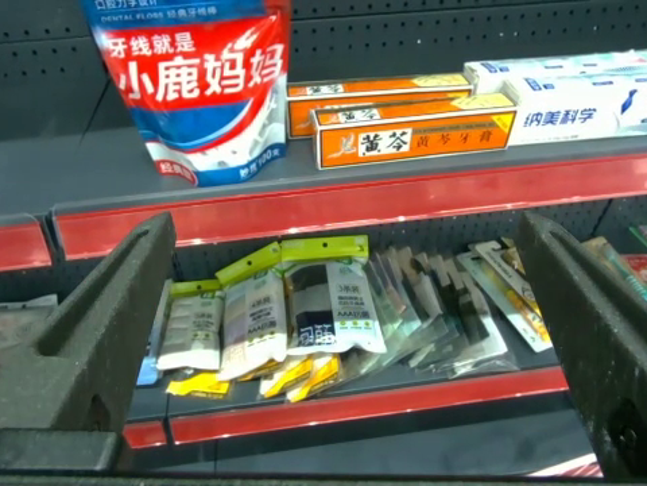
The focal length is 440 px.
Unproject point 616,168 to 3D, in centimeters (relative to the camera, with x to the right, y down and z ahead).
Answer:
(28.0, -7.2, 43.5)

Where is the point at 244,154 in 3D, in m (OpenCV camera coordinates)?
(-0.067, -0.075, 0.377)

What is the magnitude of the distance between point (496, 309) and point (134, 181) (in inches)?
26.16

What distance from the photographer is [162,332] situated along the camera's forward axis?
0.721m

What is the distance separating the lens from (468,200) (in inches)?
16.34

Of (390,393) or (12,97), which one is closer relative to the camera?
(12,97)

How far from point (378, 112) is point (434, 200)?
94mm

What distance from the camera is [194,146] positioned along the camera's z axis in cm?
36.0

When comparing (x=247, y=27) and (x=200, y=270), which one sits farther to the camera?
(x=200, y=270)

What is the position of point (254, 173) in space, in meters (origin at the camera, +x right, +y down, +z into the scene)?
(-0.062, -0.062, 0.394)

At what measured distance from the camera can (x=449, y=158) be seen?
1.360 feet

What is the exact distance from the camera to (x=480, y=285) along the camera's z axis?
2.773 ft

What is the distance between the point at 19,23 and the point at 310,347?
0.560 metres

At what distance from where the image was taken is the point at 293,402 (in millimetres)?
683

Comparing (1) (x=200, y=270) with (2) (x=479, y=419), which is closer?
(1) (x=200, y=270)

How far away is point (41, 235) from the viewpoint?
1.212 ft

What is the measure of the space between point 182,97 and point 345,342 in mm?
427

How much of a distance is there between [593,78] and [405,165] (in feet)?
0.658

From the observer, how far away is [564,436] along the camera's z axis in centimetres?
110.4

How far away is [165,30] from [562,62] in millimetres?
383

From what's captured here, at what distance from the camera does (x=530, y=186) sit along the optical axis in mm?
423

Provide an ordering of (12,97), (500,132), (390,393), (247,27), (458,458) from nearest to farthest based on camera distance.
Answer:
(247,27) < (500,132) < (12,97) < (390,393) < (458,458)

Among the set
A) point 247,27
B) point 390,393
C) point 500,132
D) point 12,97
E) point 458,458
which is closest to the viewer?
point 247,27
